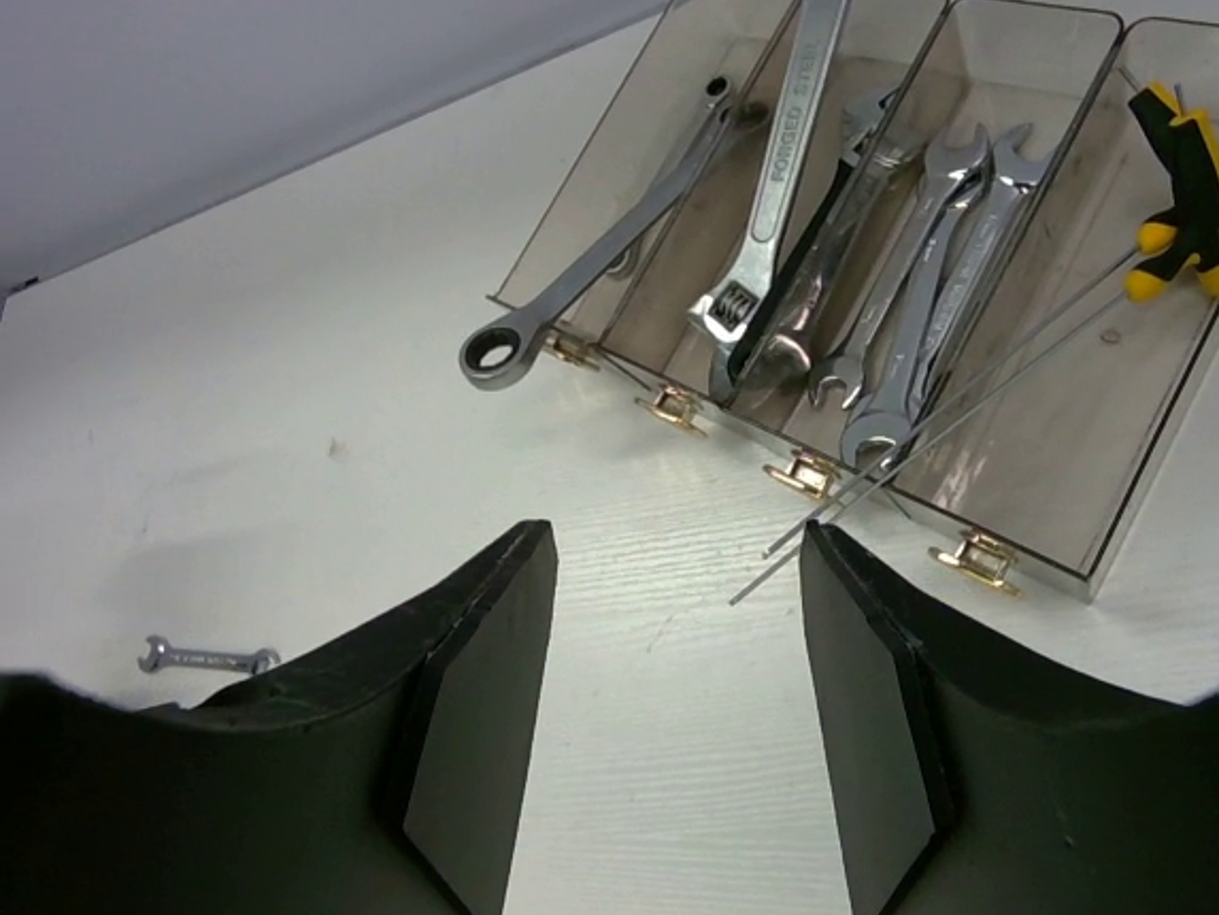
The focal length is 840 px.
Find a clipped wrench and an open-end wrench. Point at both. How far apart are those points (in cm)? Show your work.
Clipped wrench: pixel (518, 339), depth ≈ 40.6 cm
Open-end wrench: pixel (947, 169), depth ≈ 41.6 cm
Gap across the image ≈ 22.9 cm
Depth gap = 41.6 − 40.6 = 1.0 cm
Distance = √(gap across the image² + depth gap²) = √(22.9² + 1.0²) = 22.9 cm
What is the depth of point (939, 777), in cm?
6.9
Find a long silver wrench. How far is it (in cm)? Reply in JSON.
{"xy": [726, 307], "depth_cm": 42.5}
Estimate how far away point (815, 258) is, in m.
0.42
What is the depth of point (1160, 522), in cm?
33.1
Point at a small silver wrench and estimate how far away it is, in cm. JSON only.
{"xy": [162, 654], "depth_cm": 56.3}
